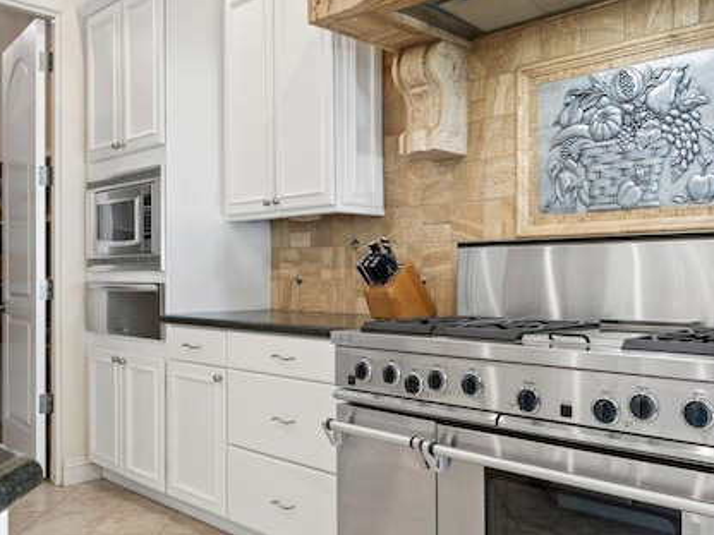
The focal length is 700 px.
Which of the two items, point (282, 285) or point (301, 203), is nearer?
point (301, 203)

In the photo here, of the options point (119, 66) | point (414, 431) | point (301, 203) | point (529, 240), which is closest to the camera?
point (414, 431)

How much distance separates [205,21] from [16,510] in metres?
2.45

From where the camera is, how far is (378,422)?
213cm

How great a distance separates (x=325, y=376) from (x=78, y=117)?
225 centimetres

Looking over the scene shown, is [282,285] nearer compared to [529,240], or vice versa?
[529,240]

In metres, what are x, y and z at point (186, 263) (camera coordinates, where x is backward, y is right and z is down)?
(-3.23, -0.78, -0.02)

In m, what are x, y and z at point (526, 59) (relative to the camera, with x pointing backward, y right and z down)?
(-2.50, 0.61, -0.75)

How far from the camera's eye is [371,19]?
239cm

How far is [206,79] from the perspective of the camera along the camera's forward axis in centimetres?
335

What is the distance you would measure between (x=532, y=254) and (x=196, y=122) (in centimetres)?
174

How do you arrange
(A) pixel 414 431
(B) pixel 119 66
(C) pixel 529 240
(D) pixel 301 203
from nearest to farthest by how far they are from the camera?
(A) pixel 414 431 → (C) pixel 529 240 → (D) pixel 301 203 → (B) pixel 119 66

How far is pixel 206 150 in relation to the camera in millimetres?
3330

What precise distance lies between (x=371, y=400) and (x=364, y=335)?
0.20 meters

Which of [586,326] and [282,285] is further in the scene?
[282,285]

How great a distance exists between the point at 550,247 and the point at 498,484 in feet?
2.89

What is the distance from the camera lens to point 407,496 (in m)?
2.04

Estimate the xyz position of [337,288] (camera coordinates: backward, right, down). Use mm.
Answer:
(-3219, -89, 99)

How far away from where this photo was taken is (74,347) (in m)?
3.70

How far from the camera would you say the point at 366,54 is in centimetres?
289

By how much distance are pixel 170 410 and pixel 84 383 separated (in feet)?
2.95

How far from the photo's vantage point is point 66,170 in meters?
3.68

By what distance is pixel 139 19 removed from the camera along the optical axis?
11.0 feet
